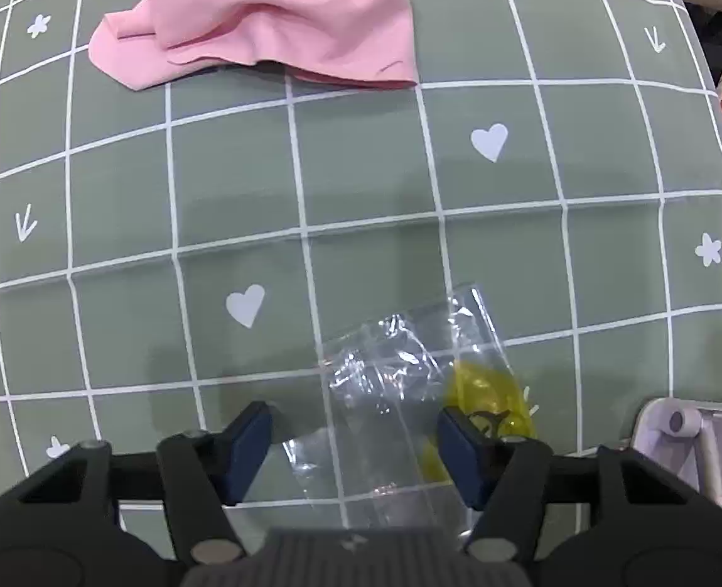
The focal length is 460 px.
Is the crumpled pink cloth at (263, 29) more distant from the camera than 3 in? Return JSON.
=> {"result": true}
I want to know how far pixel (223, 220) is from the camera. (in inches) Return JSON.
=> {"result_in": 6.7}
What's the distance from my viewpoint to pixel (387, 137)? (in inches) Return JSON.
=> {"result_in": 6.7}
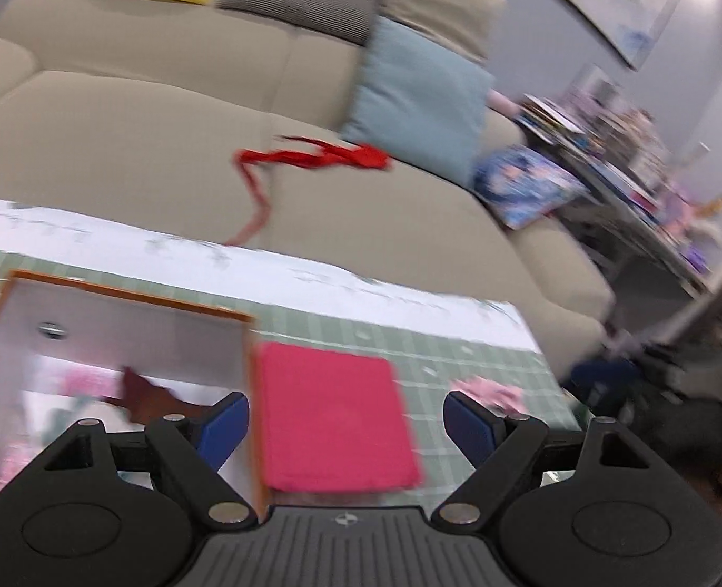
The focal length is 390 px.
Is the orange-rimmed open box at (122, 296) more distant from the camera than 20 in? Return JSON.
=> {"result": false}
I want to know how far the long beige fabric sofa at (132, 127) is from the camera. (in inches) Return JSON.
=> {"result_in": 25.2}
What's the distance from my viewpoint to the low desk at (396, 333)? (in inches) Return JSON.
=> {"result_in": 22.1}
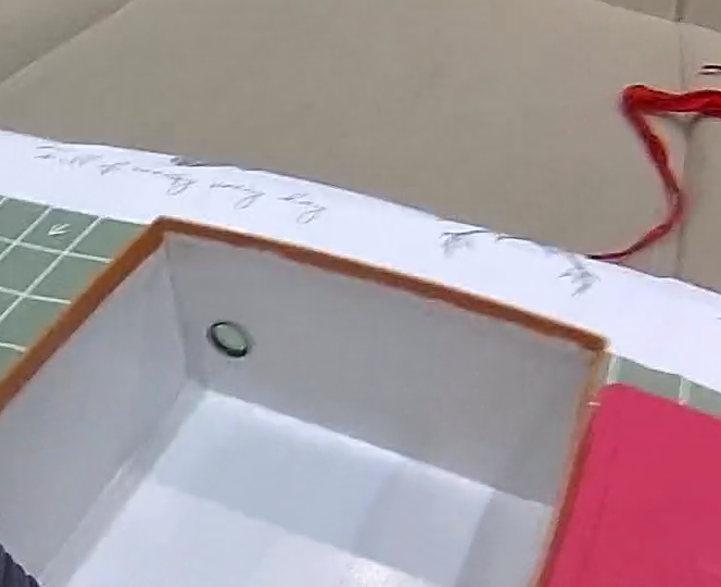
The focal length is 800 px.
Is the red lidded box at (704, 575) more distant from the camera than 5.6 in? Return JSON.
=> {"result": true}
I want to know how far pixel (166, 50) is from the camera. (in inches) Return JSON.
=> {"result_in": 34.0}
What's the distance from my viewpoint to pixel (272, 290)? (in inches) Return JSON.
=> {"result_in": 15.1}
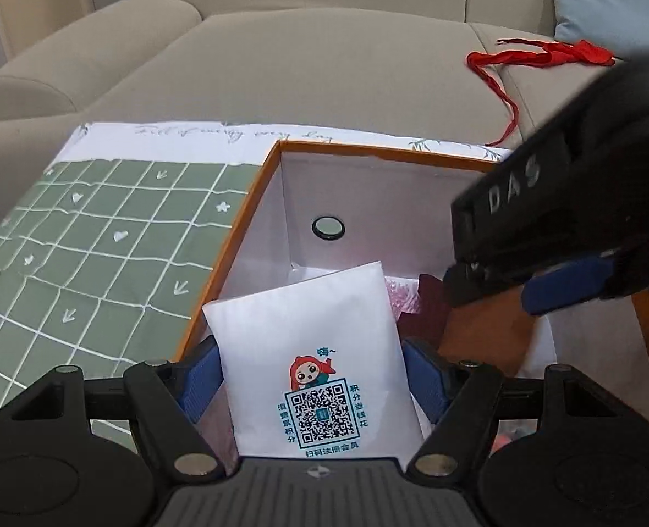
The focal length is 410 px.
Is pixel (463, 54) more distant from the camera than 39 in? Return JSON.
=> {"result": false}
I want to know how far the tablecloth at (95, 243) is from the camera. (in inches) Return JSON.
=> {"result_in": 13.8}
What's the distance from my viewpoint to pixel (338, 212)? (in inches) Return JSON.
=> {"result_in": 10.9}
